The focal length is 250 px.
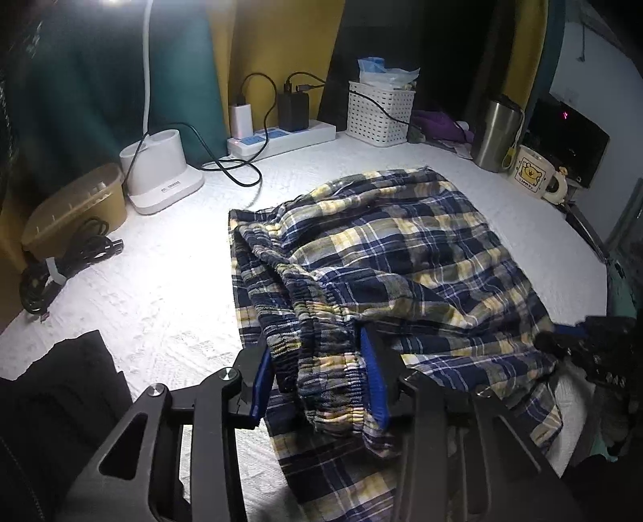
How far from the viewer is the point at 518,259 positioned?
0.228 metres

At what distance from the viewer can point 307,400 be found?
99 mm

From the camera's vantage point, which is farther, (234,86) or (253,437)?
(234,86)

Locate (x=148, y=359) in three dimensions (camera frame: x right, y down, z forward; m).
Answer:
(-0.120, 0.064, 0.135)

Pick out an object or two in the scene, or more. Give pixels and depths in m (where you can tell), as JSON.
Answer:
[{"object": "steel tumbler", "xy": [496, 137], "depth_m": 0.326}, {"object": "bear mug", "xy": [531, 173]}, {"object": "coiled black cable", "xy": [60, 265]}, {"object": "bunched elastic waistband", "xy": [322, 321], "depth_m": 0.108}, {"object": "white quilted bench", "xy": [161, 289], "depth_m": 0.174}, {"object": "plaid pants", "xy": [402, 257], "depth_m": 0.148}]

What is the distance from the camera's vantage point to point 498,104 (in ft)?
0.914

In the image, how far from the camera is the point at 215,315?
0.543 feet

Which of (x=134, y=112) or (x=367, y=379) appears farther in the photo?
(x=134, y=112)

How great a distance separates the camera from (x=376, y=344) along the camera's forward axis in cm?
9.8

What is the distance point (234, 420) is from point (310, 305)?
2.46 inches

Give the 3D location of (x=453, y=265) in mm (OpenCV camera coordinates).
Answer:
(101, -3, 166)

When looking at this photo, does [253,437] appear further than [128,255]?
No

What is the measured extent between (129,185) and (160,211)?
0.066 metres

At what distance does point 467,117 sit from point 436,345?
836 millimetres

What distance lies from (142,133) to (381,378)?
359mm

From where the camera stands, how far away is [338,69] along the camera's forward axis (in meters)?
0.327

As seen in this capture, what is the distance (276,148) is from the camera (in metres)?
0.341

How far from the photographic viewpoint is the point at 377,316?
0.390 ft
